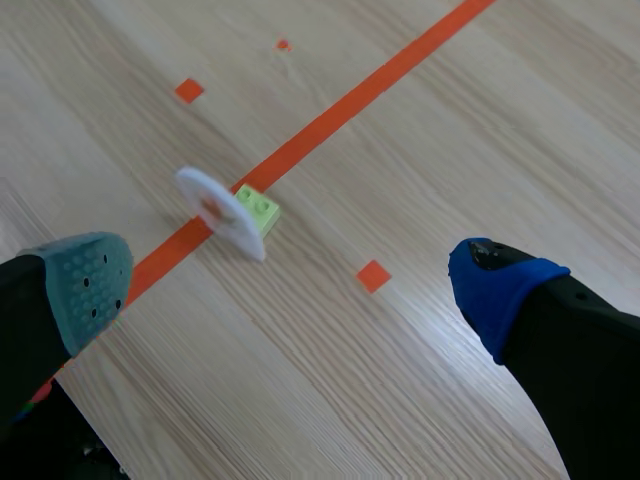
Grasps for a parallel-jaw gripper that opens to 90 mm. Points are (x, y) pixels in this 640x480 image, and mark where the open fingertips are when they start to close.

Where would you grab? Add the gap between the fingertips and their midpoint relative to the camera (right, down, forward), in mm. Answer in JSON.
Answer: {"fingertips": [[202, 226], [236, 189]], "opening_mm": 35, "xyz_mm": [-74, -21, 273]}

